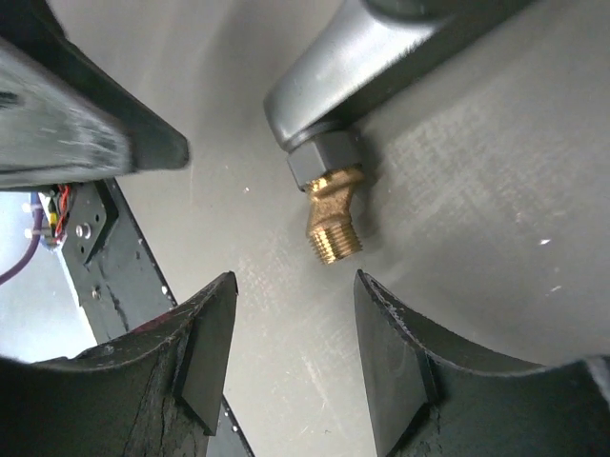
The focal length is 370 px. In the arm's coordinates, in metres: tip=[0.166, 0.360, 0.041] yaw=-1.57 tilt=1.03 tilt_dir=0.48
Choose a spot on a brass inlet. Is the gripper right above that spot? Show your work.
Brass inlet: at (331, 233)
Going straight down, the gripper lands at: (337, 274)
Gap right in the picture ≈ 0.012 m
Gap up in the picture ≈ 0.020 m
Picture right, in the arm's axes = (cos(yaw), sin(yaw)) = (cos(-1.57), sin(-1.57)) = (0.001, -1.000)
Picture up, in the arm's axes = (-sin(yaw), cos(yaw)) = (1.000, 0.001)
Move = gap right * picture right + gap up * picture up = 0.012 * (0.001, -1.000) + 0.020 * (1.000, 0.001) = (0.020, -0.012) m
Goal = tip + move = (0.166, 0.360) + (0.020, -0.012) = (0.186, 0.348) m
Distance to move = sqrt(0.020^2 + (-0.012)^2) = 0.023 m
Lined up (within 0.02 m)? 0.023 >= 0.02, so no
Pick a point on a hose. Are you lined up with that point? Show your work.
Hose: at (34, 200)
Going straight down, the gripper lands at: (337, 274)
Gap right in the picture ≈ -0.380 m
Gap up in the picture ≈ 0.049 m
Picture right, in the arm's axes = (cos(yaw), sin(yaw)) = (cos(-1.57), sin(-1.57)) = (0.001, -1.000)
Picture up, in the arm's axes = (-sin(yaw), cos(yaw)) = (1.000, 0.001)
Move = gap right * picture right + gap up * picture up = -0.380 * (0.001, -1.000) + 0.049 * (1.000, 0.001) = (0.049, 0.380) m
Goal = tip + move = (0.166, 0.360) + (0.049, 0.380) = (0.215, 0.740) m
Distance to move = sqrt(0.049^2 + 0.380^2) = 0.383 m
Lined up (within 0.02 m)? 0.383 >= 0.02, so no
